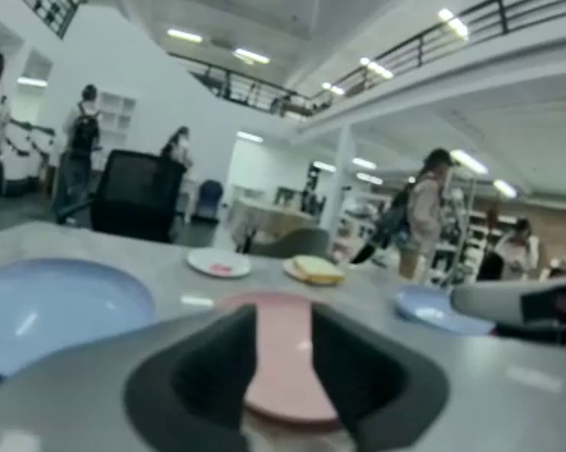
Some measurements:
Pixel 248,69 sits 6.9 m from the camera.
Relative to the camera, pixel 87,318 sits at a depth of 0.2 m.
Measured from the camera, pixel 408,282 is 0.7 m away.
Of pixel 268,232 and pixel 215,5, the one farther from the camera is pixel 215,5.
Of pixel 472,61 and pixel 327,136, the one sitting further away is pixel 327,136.
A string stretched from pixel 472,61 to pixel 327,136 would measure 3.4 m.
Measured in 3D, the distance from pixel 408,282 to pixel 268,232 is 1.4 m.
